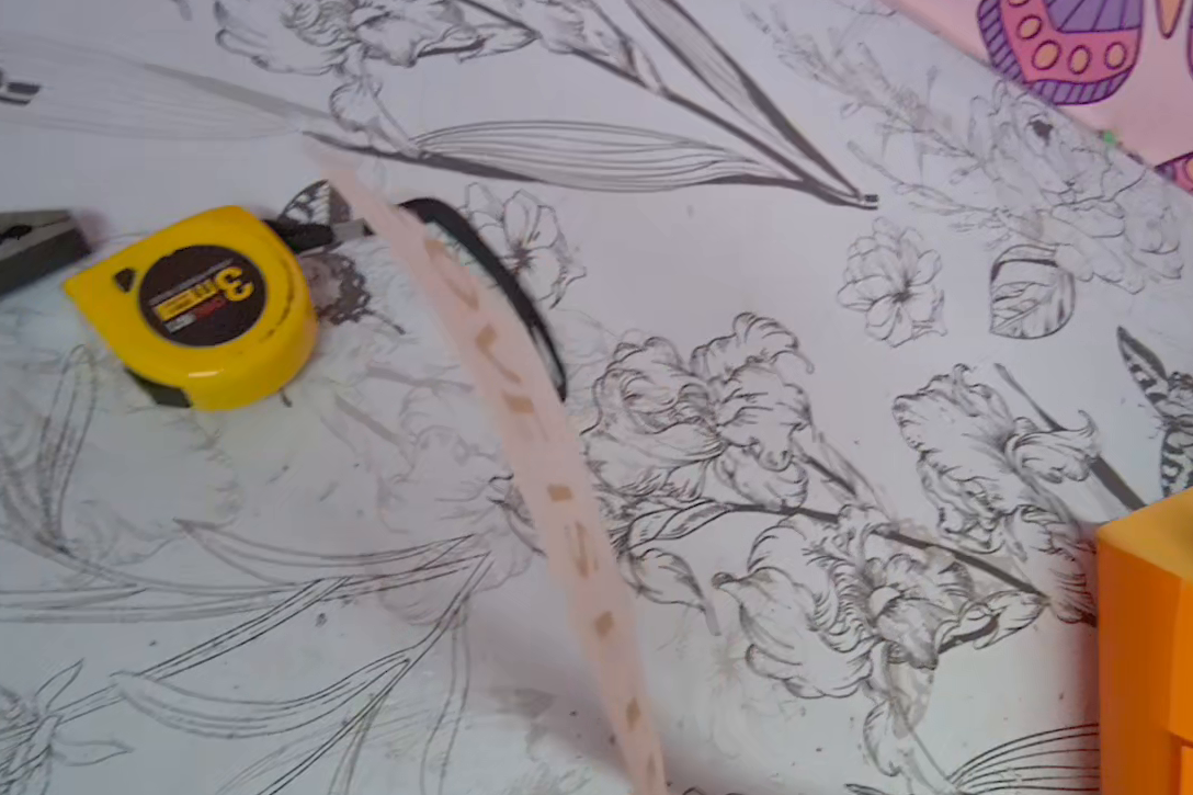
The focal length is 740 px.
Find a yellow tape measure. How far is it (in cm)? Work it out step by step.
Position in the image: (197, 304)
Edges: (160, 232), (246, 404)
Apparent size = sqrt((246 - 160)**2 + (404 - 232)**2) = 192 px
Real size ~ 5.6 cm
Distance from the camera = focal length * real size / apparent size = 740 * 5.6 / 192 = 21.6 cm
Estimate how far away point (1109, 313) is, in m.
0.377
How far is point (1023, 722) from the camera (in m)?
0.287
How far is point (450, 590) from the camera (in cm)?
24.3
